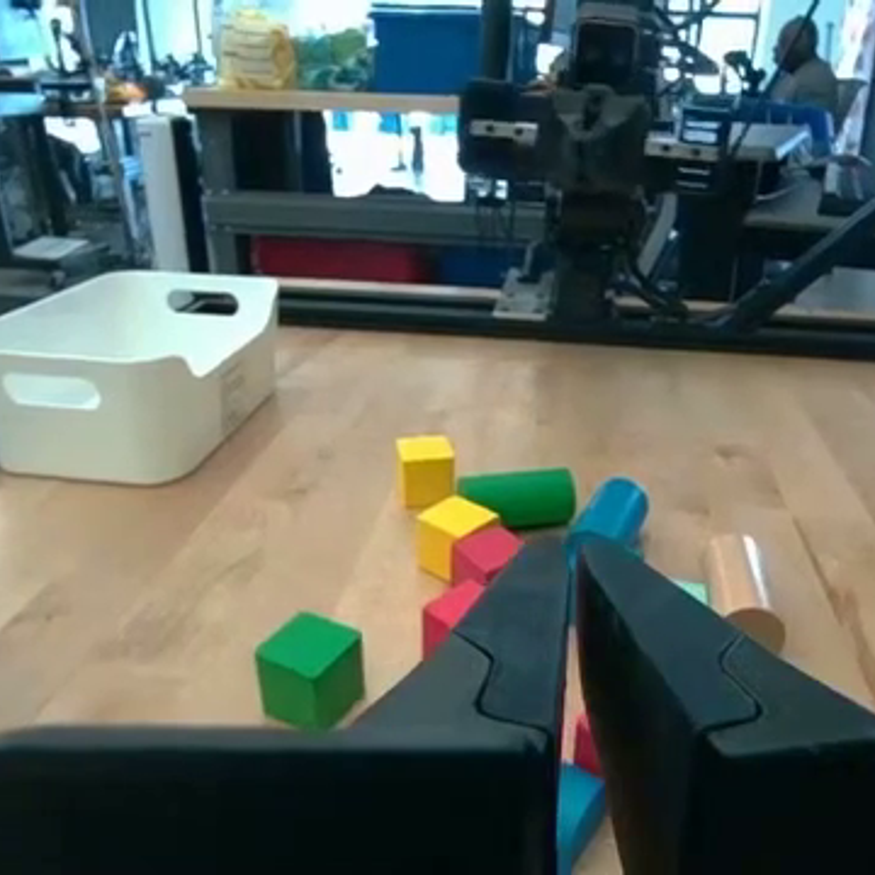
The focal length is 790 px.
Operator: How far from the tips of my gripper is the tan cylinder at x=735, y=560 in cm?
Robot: 27.6 cm
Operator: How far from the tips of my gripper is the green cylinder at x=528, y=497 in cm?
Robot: 31.4 cm
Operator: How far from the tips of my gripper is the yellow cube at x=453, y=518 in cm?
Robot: 28.0 cm
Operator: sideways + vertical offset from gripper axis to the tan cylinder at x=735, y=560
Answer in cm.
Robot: 10.0 cm to the right, then 11.9 cm down
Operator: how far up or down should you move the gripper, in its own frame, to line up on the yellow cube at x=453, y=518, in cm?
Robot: 11.1 cm down
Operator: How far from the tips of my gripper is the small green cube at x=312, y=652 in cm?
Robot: 21.0 cm
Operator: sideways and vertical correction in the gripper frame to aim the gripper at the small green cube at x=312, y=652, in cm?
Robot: 7.9 cm to the left, then 11.9 cm down
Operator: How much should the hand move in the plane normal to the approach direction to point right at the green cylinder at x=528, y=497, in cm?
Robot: 0.7 cm to the right, then 11.5 cm down
